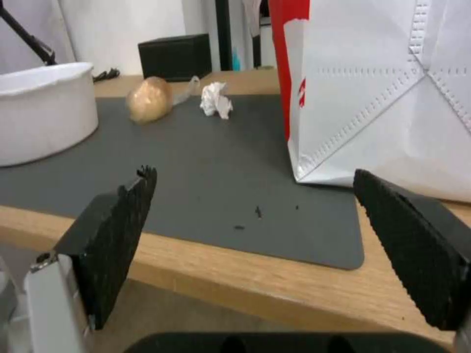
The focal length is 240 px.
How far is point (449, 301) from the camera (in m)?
0.07
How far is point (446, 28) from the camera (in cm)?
18.4
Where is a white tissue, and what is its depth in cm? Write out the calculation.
Location: (215, 102)
Endpoints: (201, 97), (231, 102)
Apparent size = √((231 − 201)² + (102 − 97)²) = 30 px
Real size ≈ 6.1 cm
Depth = focal length × real size ÷ apparent size = 240 × 6.1 ÷ 30 = 48.8 cm
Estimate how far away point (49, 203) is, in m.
0.29
